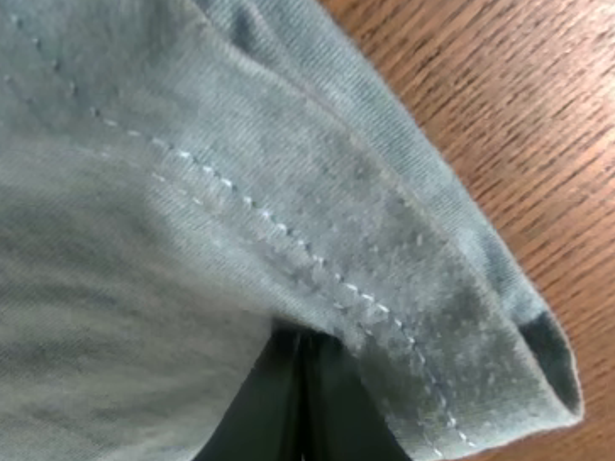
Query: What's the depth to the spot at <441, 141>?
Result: 0.081 metres
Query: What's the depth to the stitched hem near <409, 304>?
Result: 0.089 metres
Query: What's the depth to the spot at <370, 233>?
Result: 0.083 metres
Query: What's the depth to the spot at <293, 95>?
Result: 0.075 metres
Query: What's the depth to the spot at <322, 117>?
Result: 0.076 metres
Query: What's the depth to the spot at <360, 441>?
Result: 0.061 metres
